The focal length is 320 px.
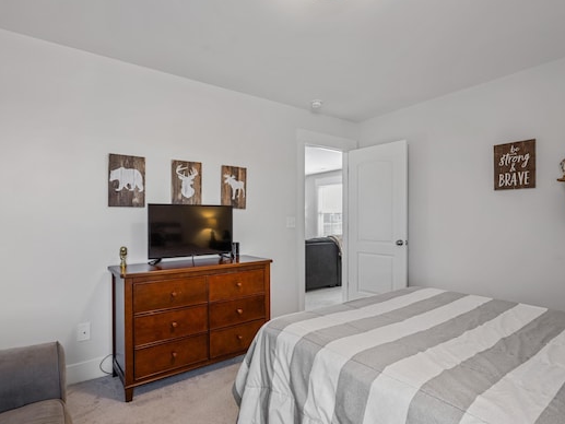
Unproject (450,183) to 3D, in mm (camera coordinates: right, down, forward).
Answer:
(1696, -289, 3282)

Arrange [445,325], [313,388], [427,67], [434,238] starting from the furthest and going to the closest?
[434,238] → [427,67] → [445,325] → [313,388]

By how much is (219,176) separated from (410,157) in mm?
2125

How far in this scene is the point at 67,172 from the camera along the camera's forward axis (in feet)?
7.63

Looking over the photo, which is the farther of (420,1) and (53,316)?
(53,316)

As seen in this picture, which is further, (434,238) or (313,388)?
(434,238)

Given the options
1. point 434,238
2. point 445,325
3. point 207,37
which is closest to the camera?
point 445,325

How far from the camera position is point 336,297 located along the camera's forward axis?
4.86 meters

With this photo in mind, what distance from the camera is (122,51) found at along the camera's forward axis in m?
2.42

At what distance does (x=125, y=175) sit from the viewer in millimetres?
2554

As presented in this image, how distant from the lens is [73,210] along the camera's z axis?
234cm

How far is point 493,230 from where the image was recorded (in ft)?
9.69

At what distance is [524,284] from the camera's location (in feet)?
9.01

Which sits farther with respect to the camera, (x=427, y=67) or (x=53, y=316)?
(x=427, y=67)

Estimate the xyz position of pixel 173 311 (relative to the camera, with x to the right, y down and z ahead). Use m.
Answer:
(-0.77, 0.71, 2.24)

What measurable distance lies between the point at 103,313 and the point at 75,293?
0.25 meters

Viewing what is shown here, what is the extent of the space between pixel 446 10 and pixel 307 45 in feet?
2.89

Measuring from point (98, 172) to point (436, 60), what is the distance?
2.77m

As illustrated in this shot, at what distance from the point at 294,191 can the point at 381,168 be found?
104cm

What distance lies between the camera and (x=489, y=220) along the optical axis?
118 inches

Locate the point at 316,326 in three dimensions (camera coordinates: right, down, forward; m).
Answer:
(0.16, 0.53, 1.47)

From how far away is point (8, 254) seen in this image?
2.12 metres

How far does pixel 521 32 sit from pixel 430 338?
2161mm
